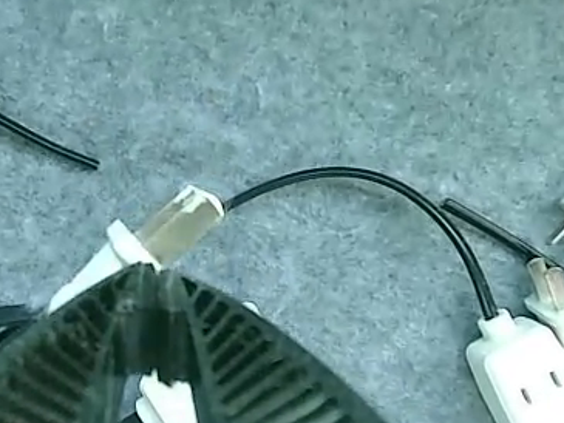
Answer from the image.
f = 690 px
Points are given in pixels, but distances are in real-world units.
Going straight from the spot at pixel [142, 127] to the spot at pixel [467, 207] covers 124 millimeters.
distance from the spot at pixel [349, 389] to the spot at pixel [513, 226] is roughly 189 millimeters
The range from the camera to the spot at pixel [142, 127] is 253 millimeters.
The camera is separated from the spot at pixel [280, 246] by 263 millimeters.
